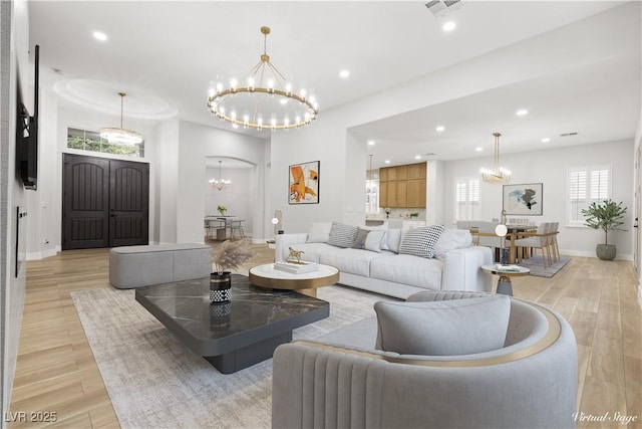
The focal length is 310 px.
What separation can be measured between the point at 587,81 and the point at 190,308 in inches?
199

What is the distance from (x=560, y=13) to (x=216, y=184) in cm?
1061

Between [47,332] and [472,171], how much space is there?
10.4 metres

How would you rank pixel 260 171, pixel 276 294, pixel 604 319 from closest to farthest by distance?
pixel 276 294 → pixel 604 319 → pixel 260 171

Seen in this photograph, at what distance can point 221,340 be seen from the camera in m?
1.65

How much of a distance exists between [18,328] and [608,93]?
6929 mm

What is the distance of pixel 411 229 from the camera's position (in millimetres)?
4105

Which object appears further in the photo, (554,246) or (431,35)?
(554,246)

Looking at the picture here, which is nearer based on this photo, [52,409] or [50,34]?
[52,409]

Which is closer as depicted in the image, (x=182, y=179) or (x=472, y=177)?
(x=182, y=179)

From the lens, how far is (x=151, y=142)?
838 centimetres

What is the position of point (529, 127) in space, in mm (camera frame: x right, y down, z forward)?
(4061, -1703, 6090)

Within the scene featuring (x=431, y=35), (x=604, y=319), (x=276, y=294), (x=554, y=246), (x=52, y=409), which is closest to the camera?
(x=52, y=409)

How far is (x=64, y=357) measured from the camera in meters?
2.16

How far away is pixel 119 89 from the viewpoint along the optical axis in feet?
19.3

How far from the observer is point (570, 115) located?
17.3 ft

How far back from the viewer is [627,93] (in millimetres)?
4305

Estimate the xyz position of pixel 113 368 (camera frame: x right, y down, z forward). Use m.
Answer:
(-1.33, 0.98, 2.00)

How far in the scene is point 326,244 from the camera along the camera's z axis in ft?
16.1

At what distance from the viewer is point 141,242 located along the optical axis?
8312 mm

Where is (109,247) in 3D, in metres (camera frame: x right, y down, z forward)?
(-5.25, 0.82, 7.77)

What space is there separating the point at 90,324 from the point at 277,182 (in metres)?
5.25

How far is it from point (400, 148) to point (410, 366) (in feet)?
27.3
